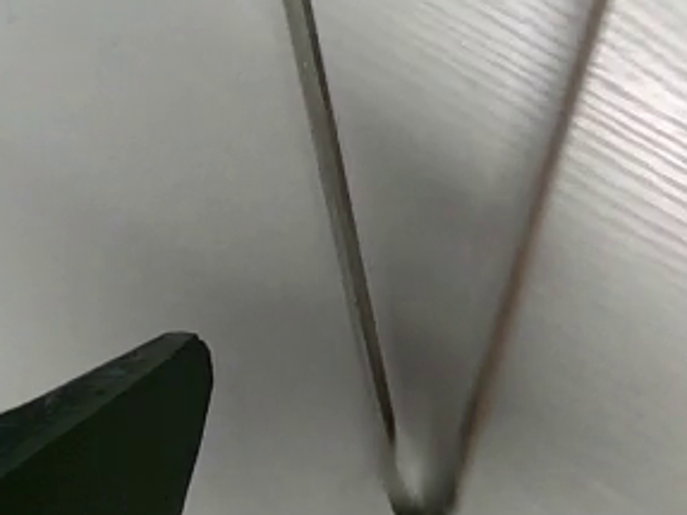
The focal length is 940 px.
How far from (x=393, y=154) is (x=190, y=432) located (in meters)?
0.117

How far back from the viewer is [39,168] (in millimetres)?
268

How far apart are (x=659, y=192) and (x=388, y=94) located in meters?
0.075

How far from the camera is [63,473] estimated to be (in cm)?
11.0

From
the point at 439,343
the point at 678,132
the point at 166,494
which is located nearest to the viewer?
the point at 166,494

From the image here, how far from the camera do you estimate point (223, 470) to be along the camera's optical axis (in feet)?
0.895

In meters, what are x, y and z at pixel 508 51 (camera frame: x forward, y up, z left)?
(0.239, 0.053, -0.043)

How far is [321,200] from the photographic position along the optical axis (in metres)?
0.255

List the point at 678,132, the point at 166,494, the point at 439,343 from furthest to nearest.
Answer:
the point at 439,343
the point at 678,132
the point at 166,494

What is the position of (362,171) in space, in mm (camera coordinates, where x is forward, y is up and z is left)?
(252, 23, -6)

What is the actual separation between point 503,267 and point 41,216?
126mm

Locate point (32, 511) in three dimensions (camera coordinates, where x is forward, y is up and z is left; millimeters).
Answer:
(103, -26, 32)

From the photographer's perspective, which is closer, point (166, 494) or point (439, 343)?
point (166, 494)

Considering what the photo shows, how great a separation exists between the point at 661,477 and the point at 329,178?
0.401ft

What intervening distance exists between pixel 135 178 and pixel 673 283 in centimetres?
14.7

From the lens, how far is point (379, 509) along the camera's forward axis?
10.48 inches

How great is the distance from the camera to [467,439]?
25.8 centimetres

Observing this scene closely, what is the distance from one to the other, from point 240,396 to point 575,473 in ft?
0.313

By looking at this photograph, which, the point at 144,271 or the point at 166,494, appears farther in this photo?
the point at 144,271

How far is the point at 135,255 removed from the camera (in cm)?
26.7

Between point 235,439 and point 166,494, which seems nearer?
point 166,494

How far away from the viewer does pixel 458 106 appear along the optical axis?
244mm

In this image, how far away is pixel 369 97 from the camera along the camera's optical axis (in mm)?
248
